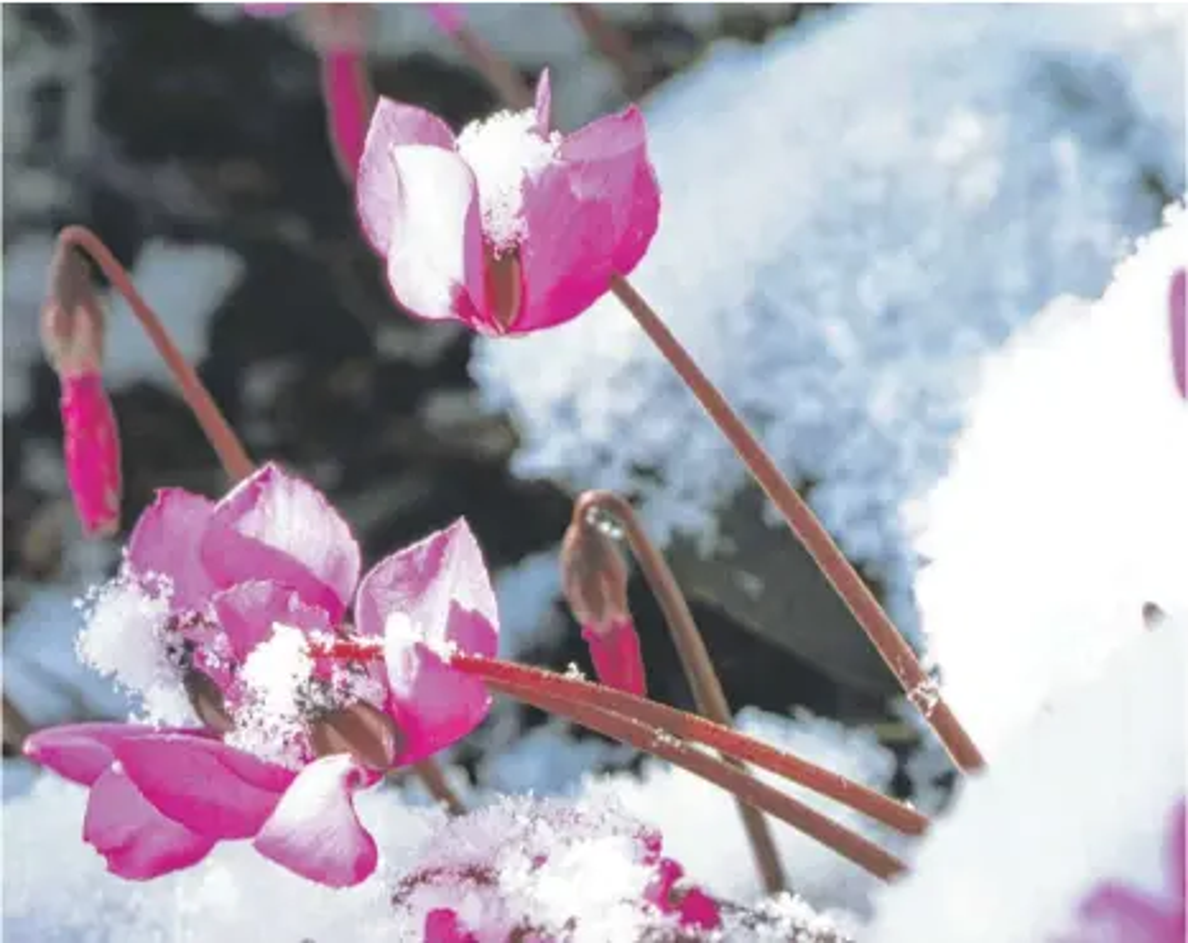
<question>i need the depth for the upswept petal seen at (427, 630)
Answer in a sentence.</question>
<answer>From the lens, the upswept petal seen at (427, 630) is about 7.6 inches away.</answer>
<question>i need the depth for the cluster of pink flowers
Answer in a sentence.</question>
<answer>From the lens, the cluster of pink flowers is about 7.4 inches away.</answer>
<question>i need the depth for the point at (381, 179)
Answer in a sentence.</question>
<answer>From the lens, the point at (381, 179) is about 7.7 inches away.</answer>
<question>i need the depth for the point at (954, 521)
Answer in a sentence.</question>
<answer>From the lens, the point at (954, 521) is about 9.4 inches away.</answer>
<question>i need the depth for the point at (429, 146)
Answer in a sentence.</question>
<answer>From the lens, the point at (429, 146) is about 7.4 inches away.</answer>
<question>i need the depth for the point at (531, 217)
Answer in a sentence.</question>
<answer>From the lens, the point at (531, 217) is about 7.5 inches away.</answer>
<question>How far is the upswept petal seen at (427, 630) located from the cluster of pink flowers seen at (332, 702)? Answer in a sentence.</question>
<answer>The distance separating the upswept petal seen at (427, 630) and the cluster of pink flowers seen at (332, 702) is roughly 0.4 inches.</answer>
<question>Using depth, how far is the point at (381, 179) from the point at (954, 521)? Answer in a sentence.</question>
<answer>A string stretched from the point at (381, 179) to the point at (954, 521) would measure 2.6 inches.</answer>
